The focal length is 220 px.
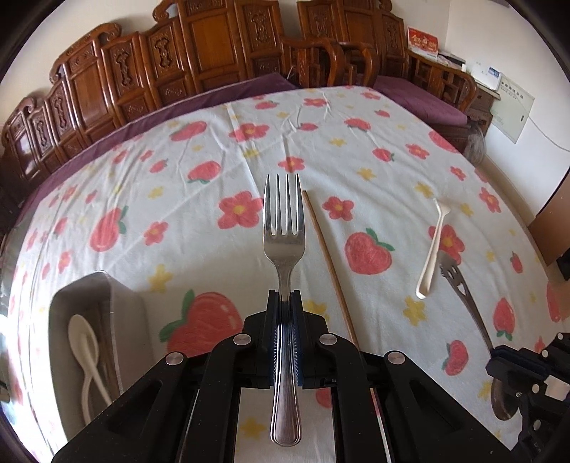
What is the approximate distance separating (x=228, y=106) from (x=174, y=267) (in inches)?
15.67

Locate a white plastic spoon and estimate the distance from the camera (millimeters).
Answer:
(433, 249), 197 millimeters

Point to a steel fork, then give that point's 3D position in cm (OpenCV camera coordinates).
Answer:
(284,248), at (0.0, 0.4, 14.6)

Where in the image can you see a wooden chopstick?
(330, 264)

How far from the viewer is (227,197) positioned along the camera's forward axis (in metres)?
0.255

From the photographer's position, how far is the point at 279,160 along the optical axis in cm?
28.8

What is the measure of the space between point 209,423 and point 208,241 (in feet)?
0.648

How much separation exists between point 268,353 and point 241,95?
3.011 ft

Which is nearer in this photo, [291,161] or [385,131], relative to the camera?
[291,161]

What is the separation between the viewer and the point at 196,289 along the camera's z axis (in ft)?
0.634

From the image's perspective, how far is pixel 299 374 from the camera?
0.069 m

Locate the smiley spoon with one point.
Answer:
(463, 296)

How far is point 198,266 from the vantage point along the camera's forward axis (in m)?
0.206

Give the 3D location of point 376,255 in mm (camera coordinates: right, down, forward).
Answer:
(90, 12, 202)

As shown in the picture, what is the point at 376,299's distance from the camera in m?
0.179

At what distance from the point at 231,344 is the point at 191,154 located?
329 mm

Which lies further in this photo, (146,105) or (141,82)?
(146,105)

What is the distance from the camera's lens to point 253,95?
698 mm

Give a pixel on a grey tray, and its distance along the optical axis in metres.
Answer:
(118, 296), 0.141 metres

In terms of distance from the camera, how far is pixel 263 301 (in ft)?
0.608

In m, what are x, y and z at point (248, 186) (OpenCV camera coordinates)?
(-0.045, -0.069, 0.262)

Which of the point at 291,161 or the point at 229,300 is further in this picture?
the point at 291,161
